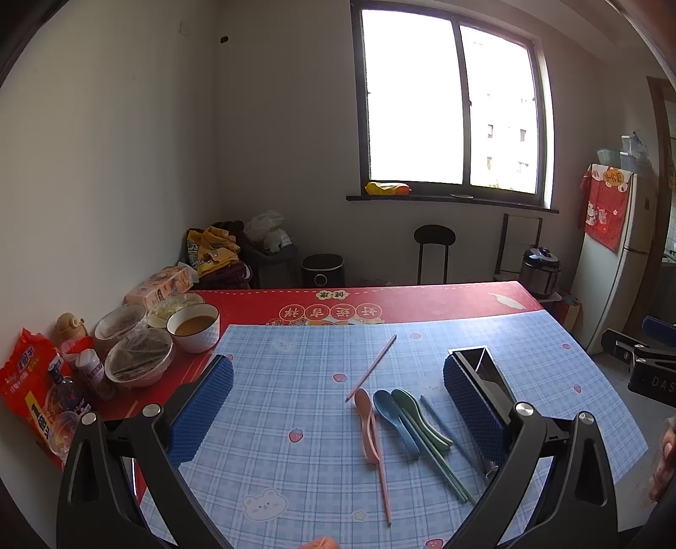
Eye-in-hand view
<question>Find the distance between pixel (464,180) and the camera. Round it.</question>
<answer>Roughly 145 centimetres.</answer>
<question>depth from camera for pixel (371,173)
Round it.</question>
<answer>Roughly 148 centimetres.</answer>
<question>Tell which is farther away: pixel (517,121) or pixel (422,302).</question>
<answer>Pixel (517,121).</answer>
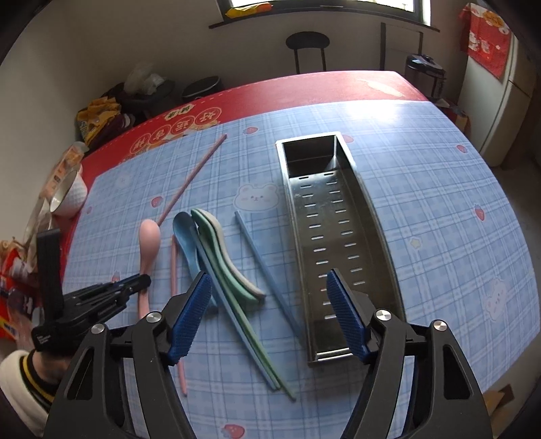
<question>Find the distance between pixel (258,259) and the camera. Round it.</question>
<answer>Roughly 24 centimetres.</answer>
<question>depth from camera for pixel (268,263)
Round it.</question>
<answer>Roughly 24 centimetres.</answer>
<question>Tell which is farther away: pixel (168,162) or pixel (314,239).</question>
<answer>Pixel (168,162).</answer>
